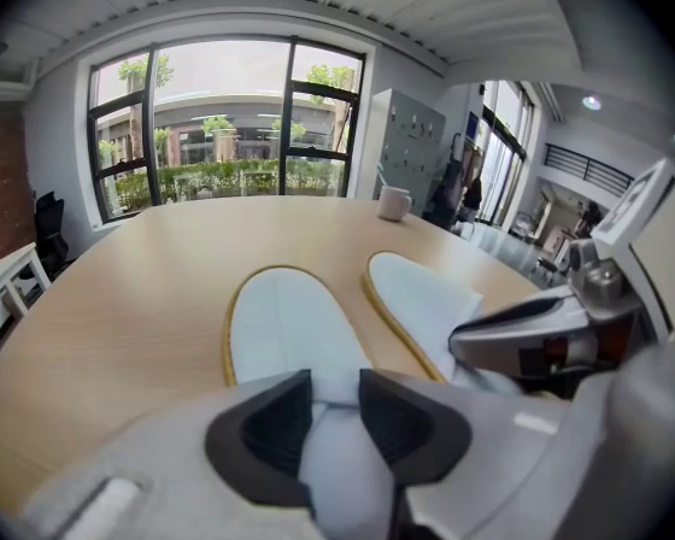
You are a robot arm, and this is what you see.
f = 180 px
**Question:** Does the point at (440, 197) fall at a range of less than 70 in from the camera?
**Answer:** No.

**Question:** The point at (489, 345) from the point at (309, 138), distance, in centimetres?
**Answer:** 263.5

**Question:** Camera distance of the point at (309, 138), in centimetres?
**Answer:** 202.7

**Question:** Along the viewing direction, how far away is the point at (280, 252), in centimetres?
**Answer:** 26.0

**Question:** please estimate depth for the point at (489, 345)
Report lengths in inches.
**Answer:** 3.9

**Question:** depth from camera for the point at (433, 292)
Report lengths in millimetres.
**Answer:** 197

